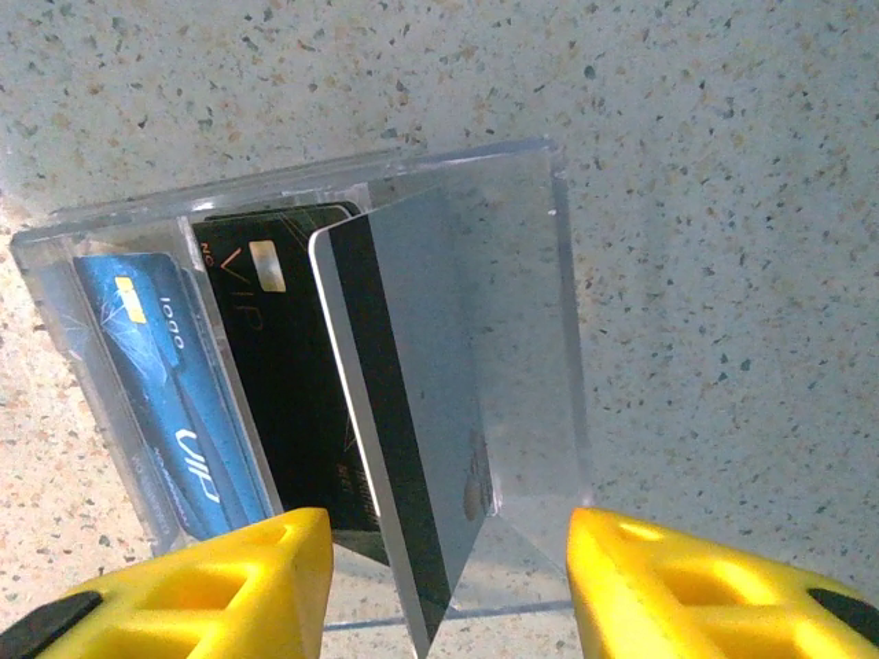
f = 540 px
If we cropped this photo down to only its left half, would the black card seen at 275,371 still be in it?
Answer:
Yes
Is the black card seen at 275,371 lost if only the right half of the frame is kept?
Answer:
Yes
